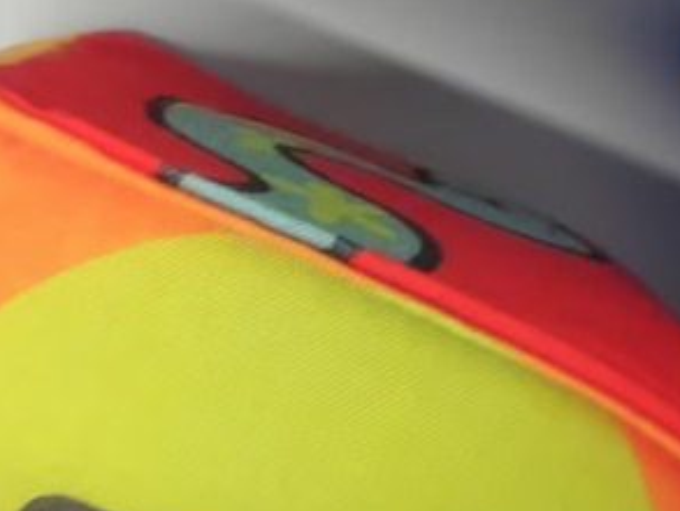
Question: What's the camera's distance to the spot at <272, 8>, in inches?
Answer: Approx. 6.0 inches

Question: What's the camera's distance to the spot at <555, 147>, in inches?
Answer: Approx. 6.3 inches

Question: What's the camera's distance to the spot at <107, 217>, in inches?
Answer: Approx. 3.6 inches

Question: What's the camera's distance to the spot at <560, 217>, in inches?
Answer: Approx. 6.4 inches

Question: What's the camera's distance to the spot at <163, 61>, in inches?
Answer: Approx. 5.4 inches

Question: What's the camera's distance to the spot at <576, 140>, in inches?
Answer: Approx. 6.3 inches

